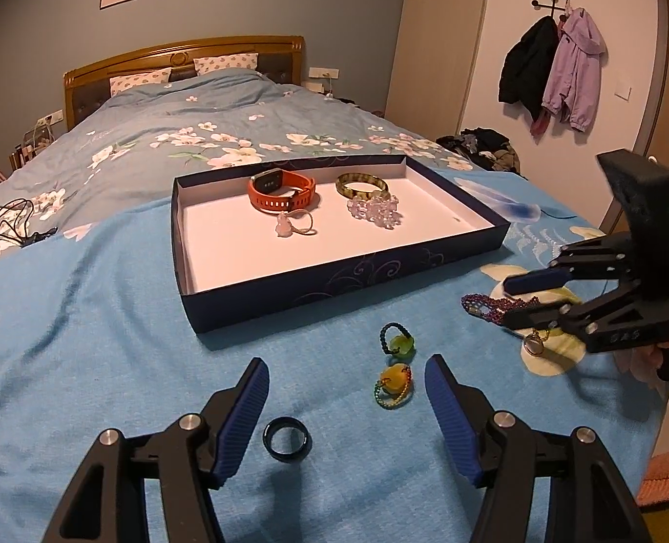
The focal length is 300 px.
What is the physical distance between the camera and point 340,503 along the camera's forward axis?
0.104m

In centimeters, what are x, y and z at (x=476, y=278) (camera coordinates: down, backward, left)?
(0.5, -24.1, -12.4)

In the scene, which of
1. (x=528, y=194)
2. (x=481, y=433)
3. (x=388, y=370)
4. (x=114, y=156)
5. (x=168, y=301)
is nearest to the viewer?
(x=481, y=433)

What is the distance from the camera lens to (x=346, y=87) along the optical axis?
222.5cm

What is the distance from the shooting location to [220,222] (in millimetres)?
266

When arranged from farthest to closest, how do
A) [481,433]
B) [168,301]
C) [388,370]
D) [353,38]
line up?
[353,38], [168,301], [388,370], [481,433]

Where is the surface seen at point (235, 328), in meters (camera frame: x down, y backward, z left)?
(0.035, -0.177, 0.062)

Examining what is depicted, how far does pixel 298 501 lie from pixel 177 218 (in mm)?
230

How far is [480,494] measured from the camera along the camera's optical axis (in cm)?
10.6

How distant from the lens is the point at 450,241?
0.757 feet

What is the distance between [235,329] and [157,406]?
0.069 m

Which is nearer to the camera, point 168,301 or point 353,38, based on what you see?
point 168,301

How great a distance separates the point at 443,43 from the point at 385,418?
2453mm

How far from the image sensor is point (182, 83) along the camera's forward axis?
142.7cm

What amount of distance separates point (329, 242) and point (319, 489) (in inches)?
7.55

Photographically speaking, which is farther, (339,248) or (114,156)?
(114,156)

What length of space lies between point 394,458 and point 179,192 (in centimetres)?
30.1

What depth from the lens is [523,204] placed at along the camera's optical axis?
38.2cm

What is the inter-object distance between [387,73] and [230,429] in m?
2.891

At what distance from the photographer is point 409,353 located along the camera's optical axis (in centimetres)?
17.6

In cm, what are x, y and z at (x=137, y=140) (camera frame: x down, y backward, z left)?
(-35.1, -61.4, 52.0)

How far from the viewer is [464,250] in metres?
0.250

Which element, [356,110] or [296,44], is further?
[296,44]
